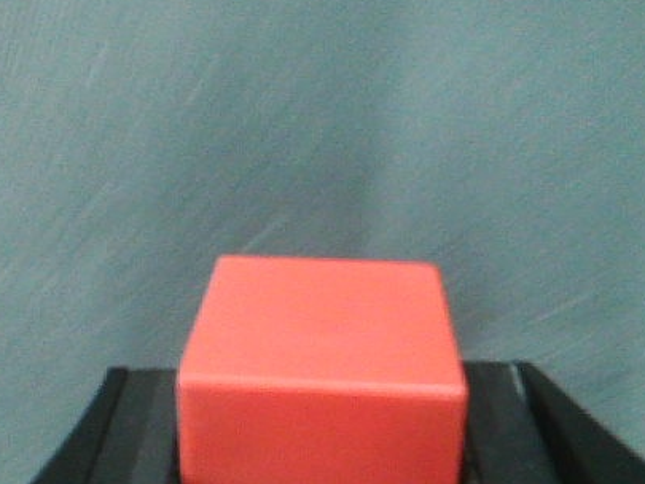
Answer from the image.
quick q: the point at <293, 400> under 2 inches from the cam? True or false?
False
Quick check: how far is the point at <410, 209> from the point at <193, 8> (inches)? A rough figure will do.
3 inches
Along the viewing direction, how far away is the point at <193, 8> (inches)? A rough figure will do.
7 inches
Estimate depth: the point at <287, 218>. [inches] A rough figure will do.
7 inches
